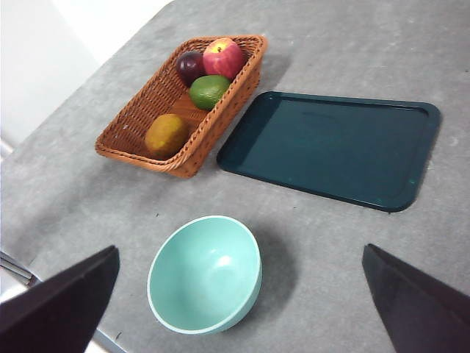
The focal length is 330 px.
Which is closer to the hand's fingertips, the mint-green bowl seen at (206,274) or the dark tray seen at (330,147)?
I'd say the mint-green bowl.
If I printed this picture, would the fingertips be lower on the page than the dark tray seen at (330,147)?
Yes.
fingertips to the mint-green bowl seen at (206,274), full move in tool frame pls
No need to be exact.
Shift 39 millimetres to the left, 169 millimetres down and 206 millimetres forward.
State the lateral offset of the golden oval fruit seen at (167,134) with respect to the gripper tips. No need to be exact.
111 millimetres to the left, roughly.
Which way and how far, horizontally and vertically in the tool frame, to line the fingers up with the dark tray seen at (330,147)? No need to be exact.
To line the gripper up with the dark tray seen at (330,147) in its own frame, it should move 116 millimetres to the right and 49 millimetres down.
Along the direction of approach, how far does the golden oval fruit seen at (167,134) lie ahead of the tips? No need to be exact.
380 millimetres.
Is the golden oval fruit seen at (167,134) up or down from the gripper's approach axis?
To aim directly at the golden oval fruit seen at (167,134), the end effector must shift, in its own frame, down.
